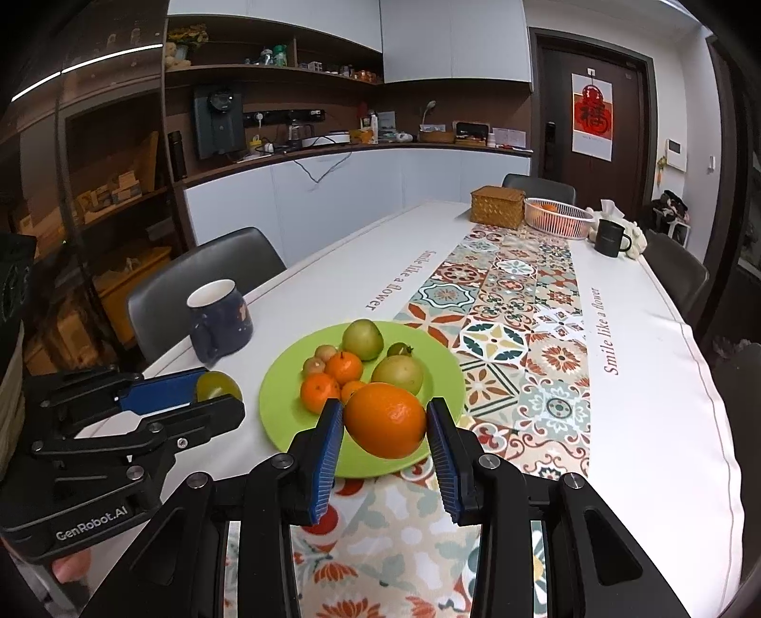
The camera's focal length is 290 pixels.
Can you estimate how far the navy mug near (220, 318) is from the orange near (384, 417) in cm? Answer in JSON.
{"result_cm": 32.6}

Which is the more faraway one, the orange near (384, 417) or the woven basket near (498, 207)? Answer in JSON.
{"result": "woven basket"}

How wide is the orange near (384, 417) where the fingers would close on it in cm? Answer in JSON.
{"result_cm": 3.3}

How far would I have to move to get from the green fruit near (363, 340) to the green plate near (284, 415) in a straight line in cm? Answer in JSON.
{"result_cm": 11.9}

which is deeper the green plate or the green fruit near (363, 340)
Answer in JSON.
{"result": "green fruit"}

